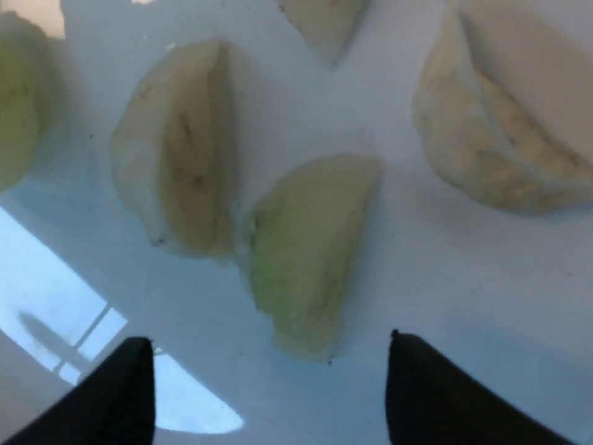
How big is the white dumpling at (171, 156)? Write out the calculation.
Physical span: about 5.1 cm
Endpoints: (171, 52), (171, 252)
Apparent span = 252 - 52 = 200 px
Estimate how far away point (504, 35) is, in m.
0.128
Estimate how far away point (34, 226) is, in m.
0.165
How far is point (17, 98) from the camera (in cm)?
14.2
